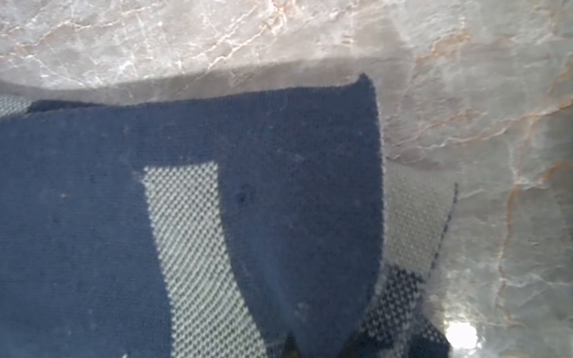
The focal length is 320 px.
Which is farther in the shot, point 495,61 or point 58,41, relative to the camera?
point 58,41

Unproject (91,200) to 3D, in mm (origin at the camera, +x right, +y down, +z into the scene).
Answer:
(-76, 8, 134)

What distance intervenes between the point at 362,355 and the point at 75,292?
0.11 m

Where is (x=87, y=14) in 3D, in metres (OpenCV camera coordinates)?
(-0.094, -0.073, 0.159)

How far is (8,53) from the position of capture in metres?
0.17

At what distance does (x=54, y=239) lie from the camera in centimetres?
13.5

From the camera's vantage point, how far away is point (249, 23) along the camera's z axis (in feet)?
0.45

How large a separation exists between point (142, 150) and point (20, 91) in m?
0.09

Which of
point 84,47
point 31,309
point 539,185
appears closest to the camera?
point 539,185

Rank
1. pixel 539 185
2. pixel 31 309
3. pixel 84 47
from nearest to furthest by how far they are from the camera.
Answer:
pixel 539 185
pixel 31 309
pixel 84 47

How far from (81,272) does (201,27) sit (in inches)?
4.07

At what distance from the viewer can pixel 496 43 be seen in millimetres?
114

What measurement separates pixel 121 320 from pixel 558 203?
6.37 inches

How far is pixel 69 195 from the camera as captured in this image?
5.41 inches

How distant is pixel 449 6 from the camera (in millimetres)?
117

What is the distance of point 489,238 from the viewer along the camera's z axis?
0.385 ft

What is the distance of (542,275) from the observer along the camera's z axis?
11.3cm

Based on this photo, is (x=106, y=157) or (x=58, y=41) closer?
(x=106, y=157)

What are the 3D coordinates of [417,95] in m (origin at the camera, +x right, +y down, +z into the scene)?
(0.051, -0.030, 0.122)

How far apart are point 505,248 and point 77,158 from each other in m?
0.17

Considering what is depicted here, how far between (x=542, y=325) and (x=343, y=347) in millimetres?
86

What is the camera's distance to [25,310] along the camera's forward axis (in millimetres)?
135

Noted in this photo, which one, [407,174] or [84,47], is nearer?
[407,174]
